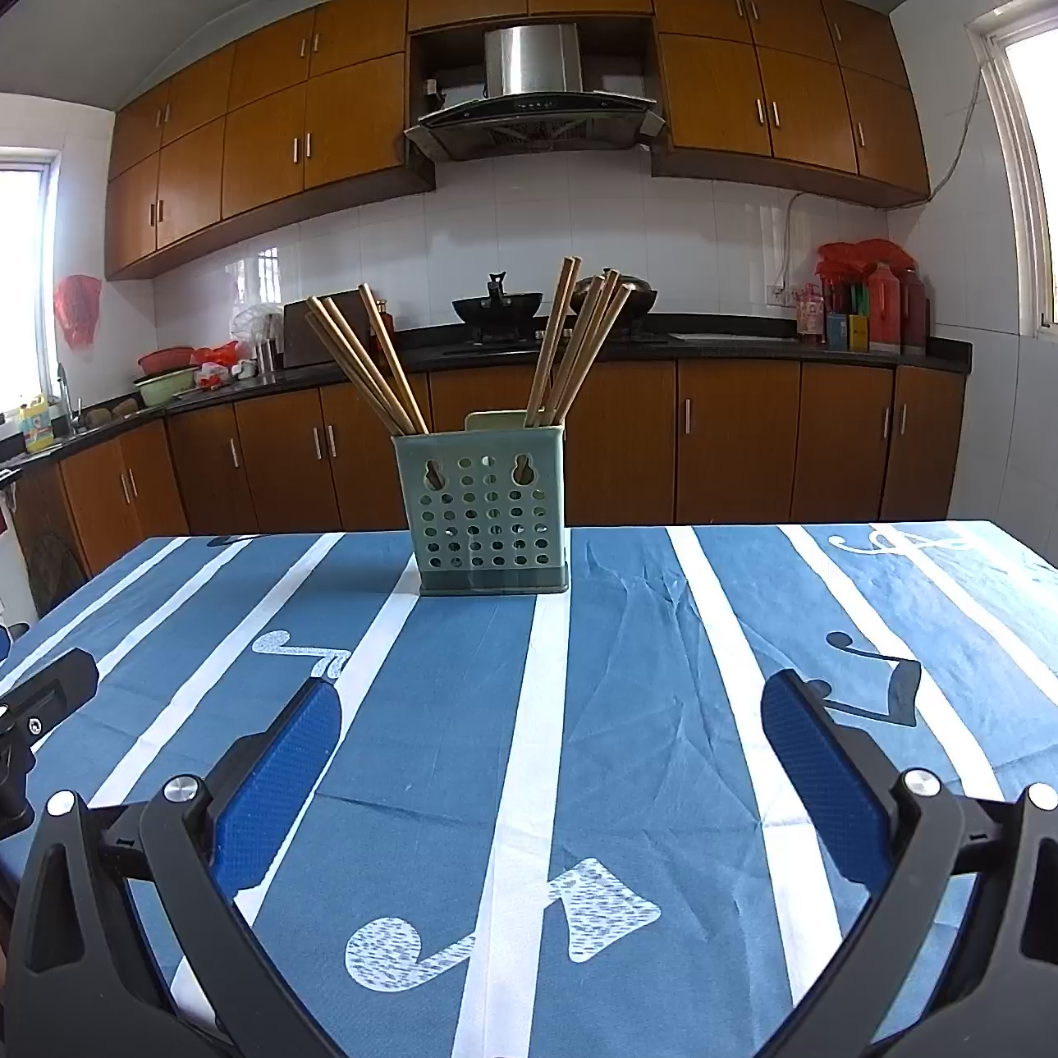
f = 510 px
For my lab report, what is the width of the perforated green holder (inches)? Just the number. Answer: 5.2
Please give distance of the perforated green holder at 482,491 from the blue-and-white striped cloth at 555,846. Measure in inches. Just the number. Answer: 10.7
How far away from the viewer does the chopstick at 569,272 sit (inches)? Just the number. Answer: 11.9
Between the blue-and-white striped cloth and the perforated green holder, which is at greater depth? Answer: perforated green holder
